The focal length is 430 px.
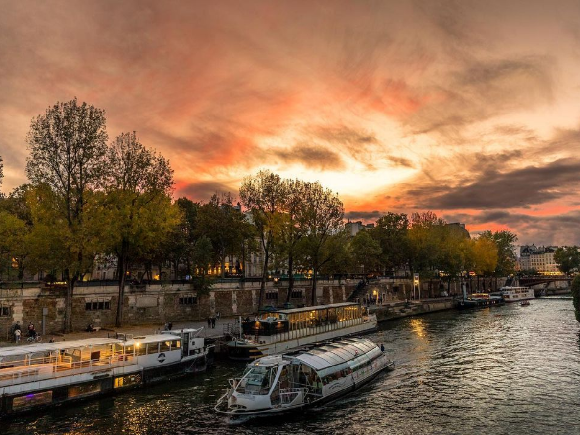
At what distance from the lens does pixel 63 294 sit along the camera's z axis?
54213 millimetres

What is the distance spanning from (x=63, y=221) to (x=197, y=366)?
23.3 m

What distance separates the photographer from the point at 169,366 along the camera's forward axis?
38564 mm

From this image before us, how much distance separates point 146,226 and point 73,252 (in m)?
8.42

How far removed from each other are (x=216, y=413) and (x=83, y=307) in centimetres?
3450

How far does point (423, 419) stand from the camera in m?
27.6

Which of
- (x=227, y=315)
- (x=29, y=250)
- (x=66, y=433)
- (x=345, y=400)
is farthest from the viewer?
(x=227, y=315)

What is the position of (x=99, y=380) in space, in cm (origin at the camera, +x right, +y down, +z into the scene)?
(-1476, 1270, 3366)

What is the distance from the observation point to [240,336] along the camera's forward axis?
47.9 meters

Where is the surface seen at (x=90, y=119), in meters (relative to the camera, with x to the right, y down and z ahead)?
(-23.36, -11.46, 50.84)

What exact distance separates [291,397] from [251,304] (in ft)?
153

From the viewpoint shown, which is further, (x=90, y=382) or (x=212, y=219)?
(x=212, y=219)

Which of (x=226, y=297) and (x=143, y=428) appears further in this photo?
(x=226, y=297)

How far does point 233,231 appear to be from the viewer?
7863cm

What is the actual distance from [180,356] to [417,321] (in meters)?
51.7

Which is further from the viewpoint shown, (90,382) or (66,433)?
(90,382)

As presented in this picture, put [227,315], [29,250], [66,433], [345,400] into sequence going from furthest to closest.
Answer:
[227,315] > [29,250] > [345,400] > [66,433]

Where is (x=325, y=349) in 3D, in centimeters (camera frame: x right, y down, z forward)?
(299, 1097, 3548)

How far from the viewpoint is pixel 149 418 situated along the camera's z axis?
28793mm

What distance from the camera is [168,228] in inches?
2213

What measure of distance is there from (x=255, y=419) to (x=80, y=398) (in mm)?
13867

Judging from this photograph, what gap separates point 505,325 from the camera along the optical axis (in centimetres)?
7003

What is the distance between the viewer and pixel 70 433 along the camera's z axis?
26.2 metres
